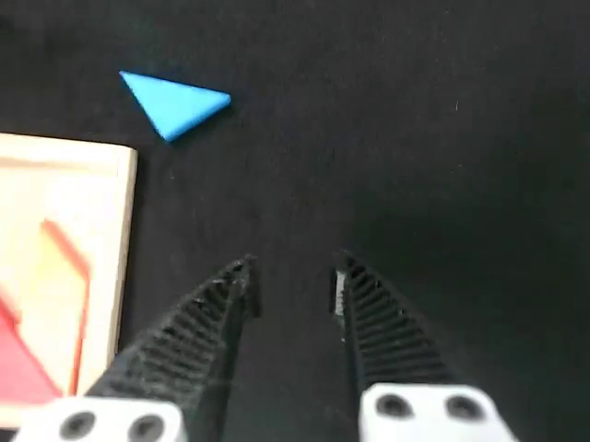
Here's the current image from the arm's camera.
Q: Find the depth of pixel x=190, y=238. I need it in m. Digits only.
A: 0.188
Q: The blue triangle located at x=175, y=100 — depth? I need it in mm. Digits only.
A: 183
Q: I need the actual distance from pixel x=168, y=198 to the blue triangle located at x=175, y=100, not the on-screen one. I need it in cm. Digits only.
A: 4.3
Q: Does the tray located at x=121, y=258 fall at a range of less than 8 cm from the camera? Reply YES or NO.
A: NO.
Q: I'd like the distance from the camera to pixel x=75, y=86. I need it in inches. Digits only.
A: 7.5
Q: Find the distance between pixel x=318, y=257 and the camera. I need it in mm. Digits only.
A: 191
